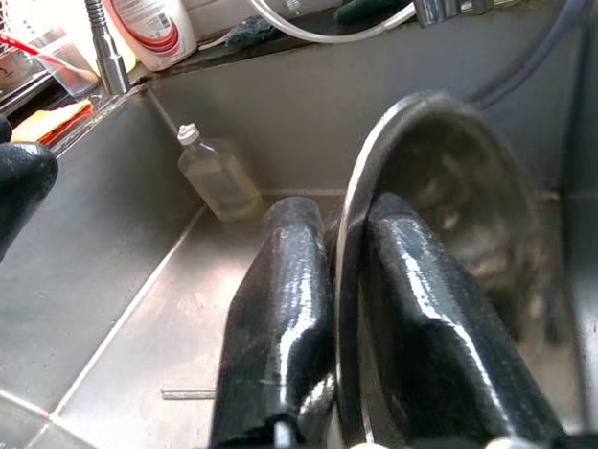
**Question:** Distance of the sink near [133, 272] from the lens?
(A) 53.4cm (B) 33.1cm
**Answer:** (A) 53.4cm

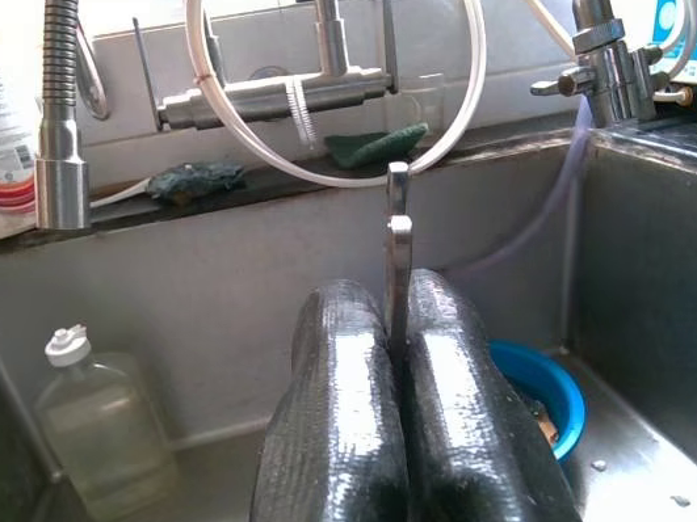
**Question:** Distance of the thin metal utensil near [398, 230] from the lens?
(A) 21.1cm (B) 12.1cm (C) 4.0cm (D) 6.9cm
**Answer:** (D) 6.9cm

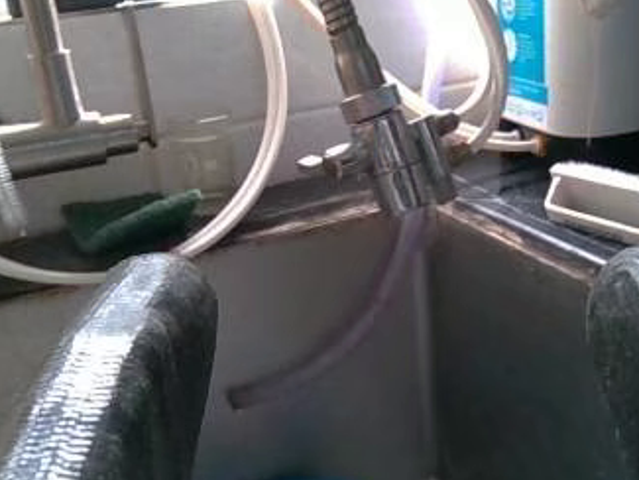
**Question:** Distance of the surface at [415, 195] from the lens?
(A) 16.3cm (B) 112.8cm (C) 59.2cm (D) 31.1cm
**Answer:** (D) 31.1cm

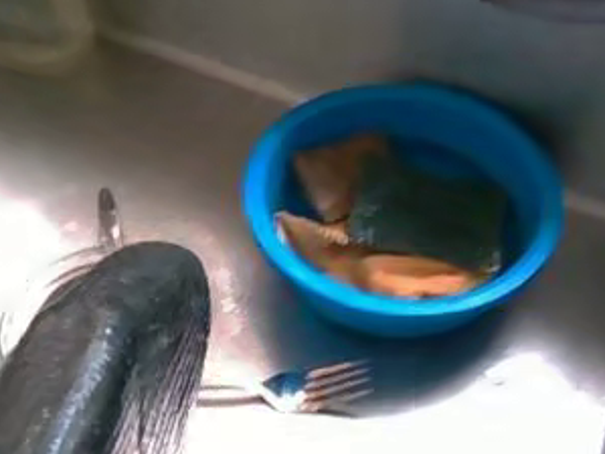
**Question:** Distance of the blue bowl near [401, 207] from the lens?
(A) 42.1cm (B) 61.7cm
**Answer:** (A) 42.1cm

